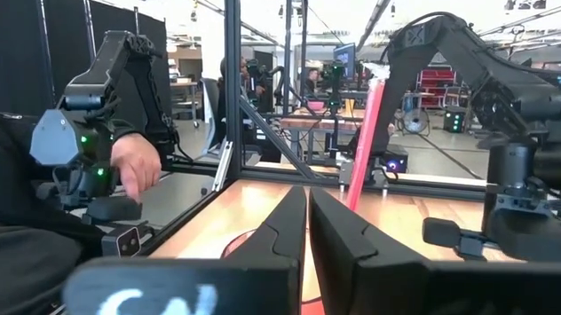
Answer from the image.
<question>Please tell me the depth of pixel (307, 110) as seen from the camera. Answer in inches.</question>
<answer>95.5 in.</answer>
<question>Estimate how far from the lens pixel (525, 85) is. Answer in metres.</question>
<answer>0.355 m.</answer>
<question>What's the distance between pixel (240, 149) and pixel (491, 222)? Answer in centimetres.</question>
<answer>63.6 cm.</answer>
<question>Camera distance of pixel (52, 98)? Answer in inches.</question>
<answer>79.6 in.</answer>
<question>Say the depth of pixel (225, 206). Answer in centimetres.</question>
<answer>68.0 cm.</answer>
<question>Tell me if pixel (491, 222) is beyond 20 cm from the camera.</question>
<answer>Yes.</answer>
